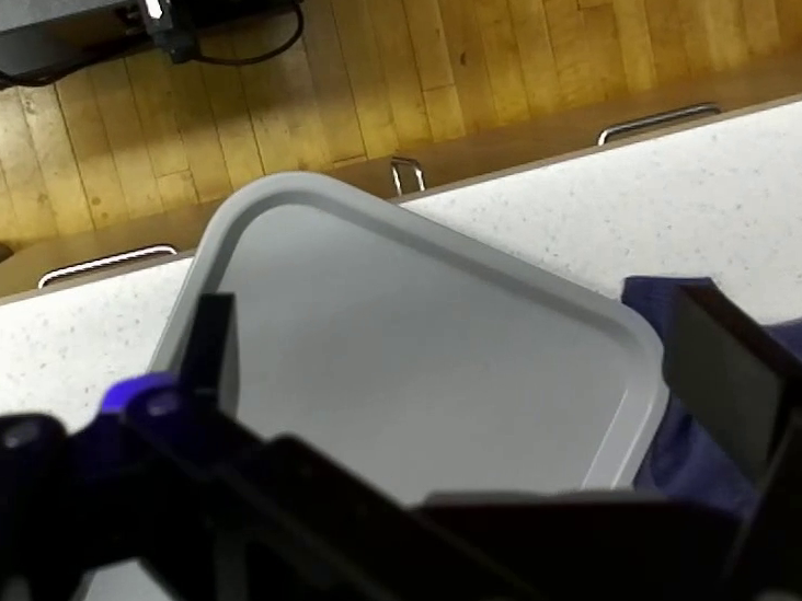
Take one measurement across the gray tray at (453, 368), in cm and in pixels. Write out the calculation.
True size ≈ 30.4 cm
Opposite edges: (193, 264), (641, 459)
Size in pixels = √((641 - 193)² + (459 - 264)²) = 489 px
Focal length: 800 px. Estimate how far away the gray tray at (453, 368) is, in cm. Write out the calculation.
Depth = focal length · true size / size in pixels = 800 · 30.4 / 489 = 49.7 cm
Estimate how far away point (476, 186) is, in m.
0.488
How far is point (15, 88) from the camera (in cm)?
130.3
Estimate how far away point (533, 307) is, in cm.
49.6
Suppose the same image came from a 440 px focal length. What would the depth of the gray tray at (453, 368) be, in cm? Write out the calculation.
Depth = focal length · true size / size in pixels = 440 · 30.4 / 489 = 27.4 cm
